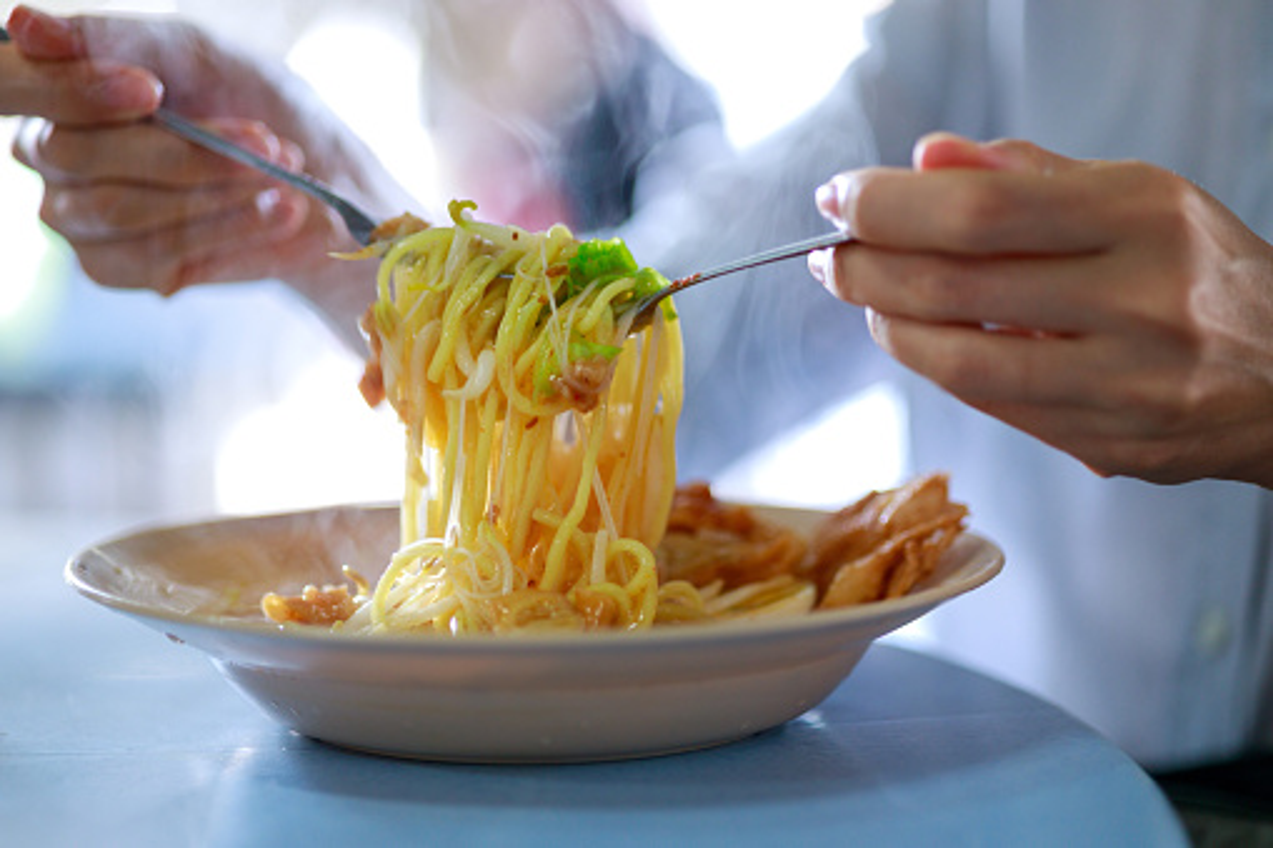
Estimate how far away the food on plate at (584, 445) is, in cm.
55.4
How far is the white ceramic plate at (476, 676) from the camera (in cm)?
45.3
